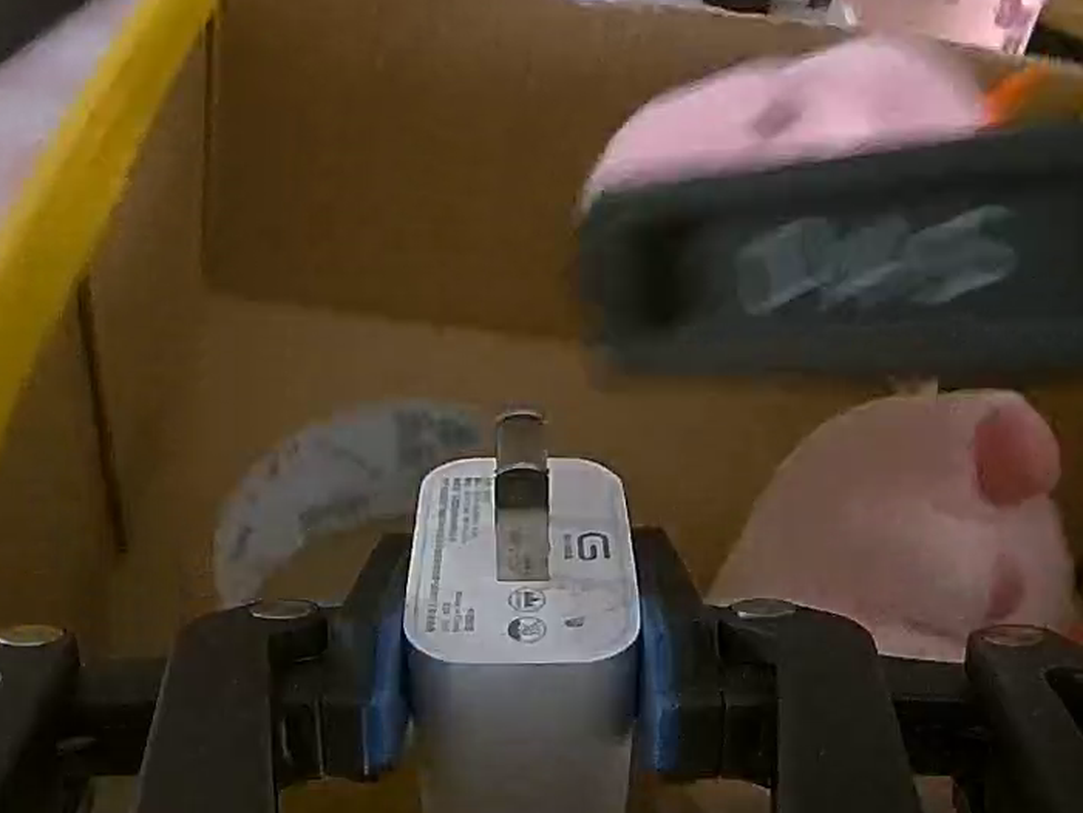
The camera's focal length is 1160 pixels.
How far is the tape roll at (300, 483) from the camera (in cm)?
27.1
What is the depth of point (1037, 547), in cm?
21.4
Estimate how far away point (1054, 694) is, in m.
0.08
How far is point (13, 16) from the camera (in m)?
0.41
